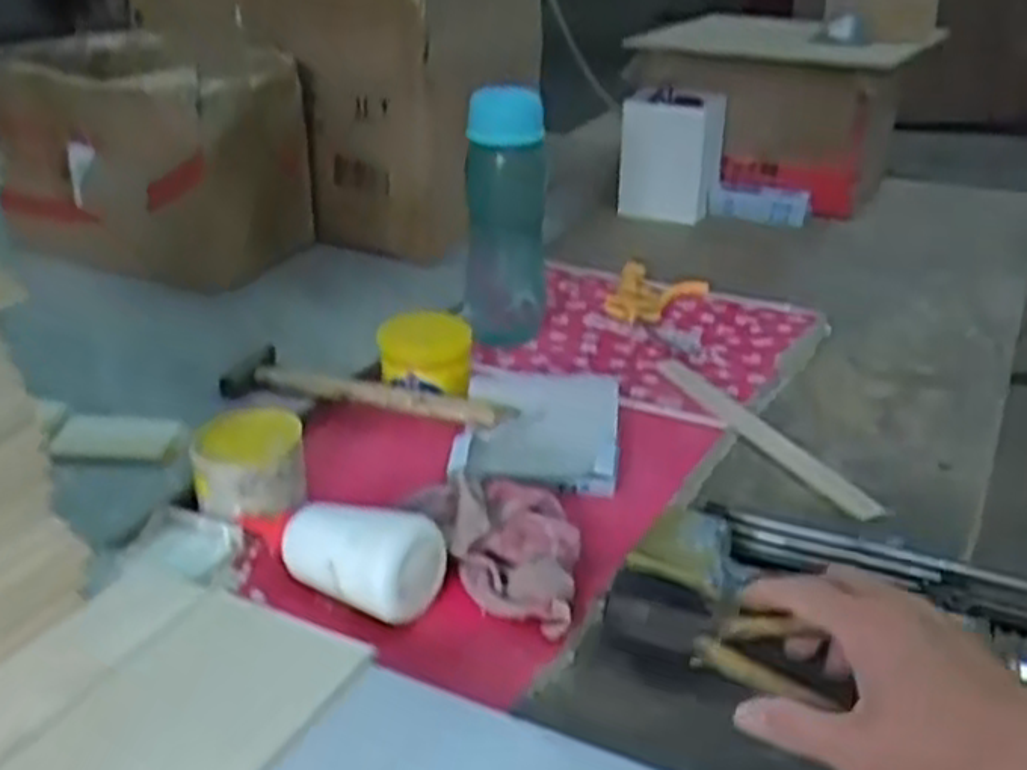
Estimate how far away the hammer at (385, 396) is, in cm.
91.4
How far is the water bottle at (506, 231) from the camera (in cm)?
108.3
